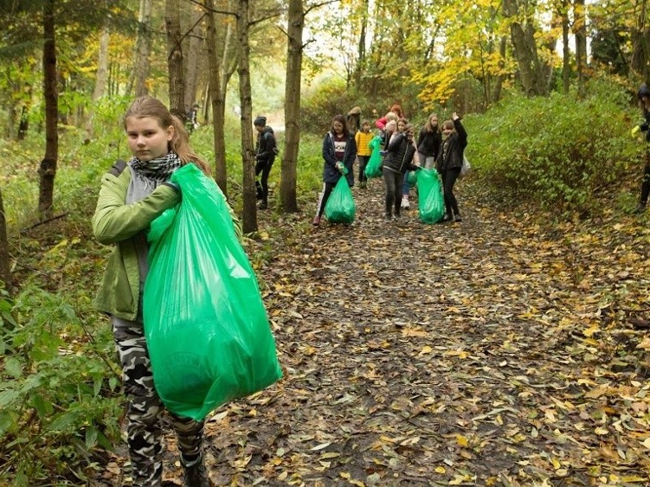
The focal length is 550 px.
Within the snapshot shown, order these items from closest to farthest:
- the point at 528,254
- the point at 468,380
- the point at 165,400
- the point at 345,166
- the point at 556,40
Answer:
the point at 165,400, the point at 468,380, the point at 528,254, the point at 345,166, the point at 556,40

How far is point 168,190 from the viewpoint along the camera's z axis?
7.79ft

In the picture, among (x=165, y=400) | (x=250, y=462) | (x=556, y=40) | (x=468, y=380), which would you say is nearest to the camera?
(x=165, y=400)

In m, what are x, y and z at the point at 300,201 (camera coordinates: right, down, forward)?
(-0.51, -0.86, 11.38)

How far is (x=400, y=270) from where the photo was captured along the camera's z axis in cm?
740

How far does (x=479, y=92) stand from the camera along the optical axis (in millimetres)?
23095

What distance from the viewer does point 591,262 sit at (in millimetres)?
6943

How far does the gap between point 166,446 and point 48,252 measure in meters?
4.38

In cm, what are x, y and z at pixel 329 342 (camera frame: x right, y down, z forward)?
(4, 94, 525)

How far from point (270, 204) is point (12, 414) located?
8.28 metres

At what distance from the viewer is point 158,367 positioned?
2.24 meters

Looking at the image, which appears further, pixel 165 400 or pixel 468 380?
pixel 468 380

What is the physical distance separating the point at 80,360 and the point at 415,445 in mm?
2204

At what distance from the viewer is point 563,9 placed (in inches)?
414

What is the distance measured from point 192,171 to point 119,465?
6.37 feet

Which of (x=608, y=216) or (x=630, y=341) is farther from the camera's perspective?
(x=608, y=216)

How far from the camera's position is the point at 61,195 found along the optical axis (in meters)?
9.54

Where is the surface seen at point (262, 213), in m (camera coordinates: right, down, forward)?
(-1.15, -0.56, 10.09)

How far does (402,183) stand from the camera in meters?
11.6

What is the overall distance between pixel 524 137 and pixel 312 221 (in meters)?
4.29

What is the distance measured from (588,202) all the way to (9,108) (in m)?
20.4

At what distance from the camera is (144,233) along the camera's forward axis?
8.05 feet

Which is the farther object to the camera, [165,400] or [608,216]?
[608,216]
